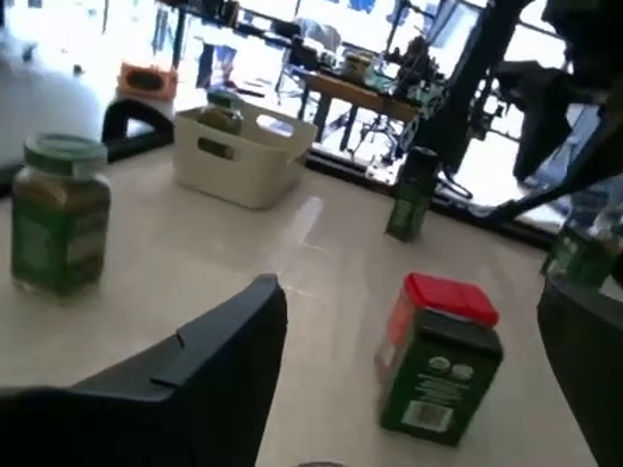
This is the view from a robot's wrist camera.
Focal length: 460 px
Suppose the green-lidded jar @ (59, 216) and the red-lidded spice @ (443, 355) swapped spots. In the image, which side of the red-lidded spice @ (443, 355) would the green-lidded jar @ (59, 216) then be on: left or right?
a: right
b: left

a

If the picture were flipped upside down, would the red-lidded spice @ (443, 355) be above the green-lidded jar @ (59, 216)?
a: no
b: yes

b

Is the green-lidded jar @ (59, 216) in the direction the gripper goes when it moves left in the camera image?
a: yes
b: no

a

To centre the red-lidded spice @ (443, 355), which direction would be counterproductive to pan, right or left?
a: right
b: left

b

